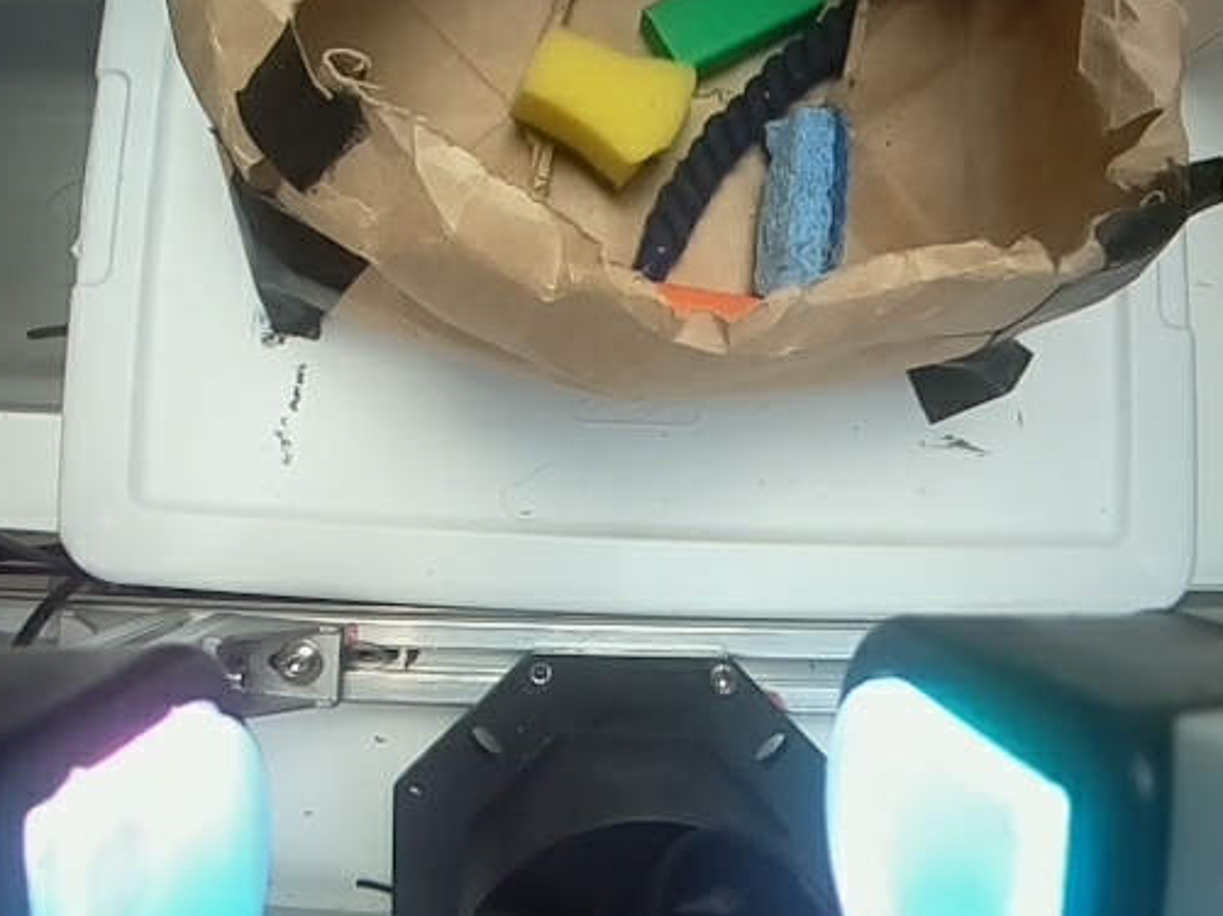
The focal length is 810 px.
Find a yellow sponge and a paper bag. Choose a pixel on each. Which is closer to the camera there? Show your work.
Yellow sponge: at (606, 101), depth ≈ 26.0 cm
Paper bag: at (577, 313), depth ≈ 16.6 cm
Depths: 16.6 < 26.0
Closer to the camera: paper bag
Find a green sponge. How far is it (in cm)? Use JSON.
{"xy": [738, 6], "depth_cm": 28.4}
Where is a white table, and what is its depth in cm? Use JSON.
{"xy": [606, 489], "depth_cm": 28.4}
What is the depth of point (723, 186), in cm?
29.0
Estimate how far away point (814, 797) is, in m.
0.26
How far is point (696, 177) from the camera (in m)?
0.28
